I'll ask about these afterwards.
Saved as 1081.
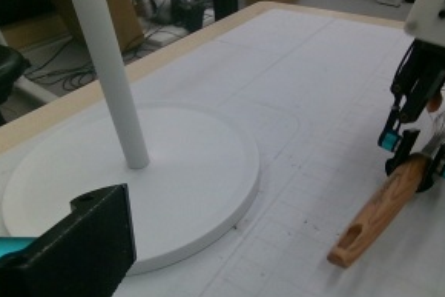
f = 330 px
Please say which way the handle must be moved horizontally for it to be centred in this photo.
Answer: left
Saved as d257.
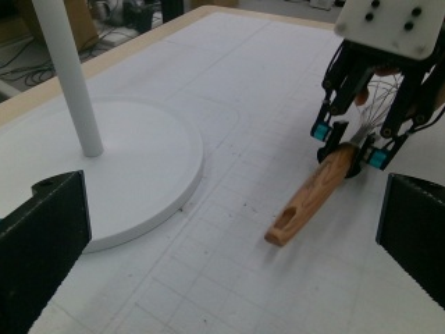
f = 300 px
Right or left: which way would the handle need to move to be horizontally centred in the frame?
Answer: left
